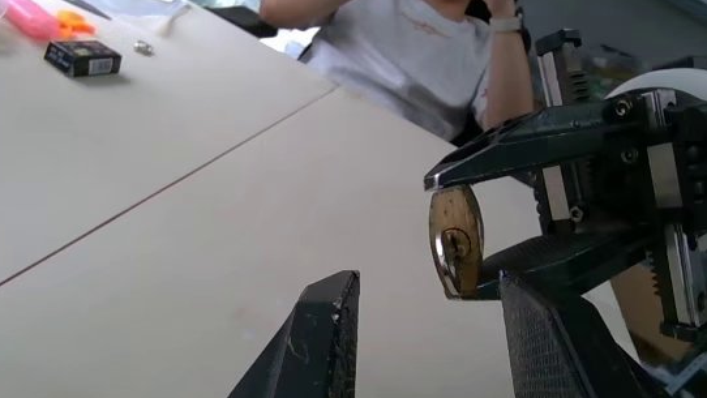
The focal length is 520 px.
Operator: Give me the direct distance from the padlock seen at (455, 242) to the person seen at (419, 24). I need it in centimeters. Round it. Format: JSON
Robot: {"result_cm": 97}
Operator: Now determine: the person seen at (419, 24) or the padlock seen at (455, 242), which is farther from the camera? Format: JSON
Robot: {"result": "person"}
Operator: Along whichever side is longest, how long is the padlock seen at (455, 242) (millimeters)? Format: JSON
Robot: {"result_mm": 25}
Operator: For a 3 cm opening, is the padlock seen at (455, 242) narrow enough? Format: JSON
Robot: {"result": true}
